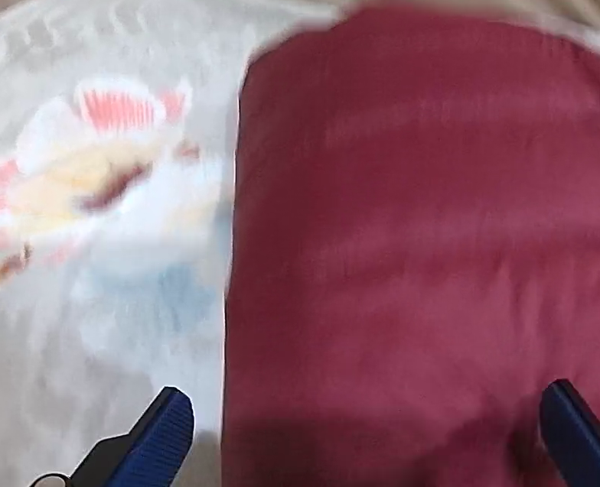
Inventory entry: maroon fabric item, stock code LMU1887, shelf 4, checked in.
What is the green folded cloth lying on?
The large cloth item is maroon, not green, and it lies on a pale fabric with a colourful print.
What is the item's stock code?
The stock code is LMU1887.
Give me the depth of the surface at (401, 385). (in centimeters) A rough figure will do.
About 13 cm.
Estimate depth: the surface at (297, 439). (in centimeters) A rough figure will do.
About 13 cm.
What's the distance to the spot at pixel (480, 293) from the camera position? (in centimeters) A rough figure will do.
About 14 cm.
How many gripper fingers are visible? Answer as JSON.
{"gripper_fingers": 2}
closest to cam between the surface at (148, 89) and the surface at (451, 483)?
The surface at (451, 483).
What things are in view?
A large dark red fabric item, a pale printed fabric beneath it, and two dark blue gripper fingertips are in view.
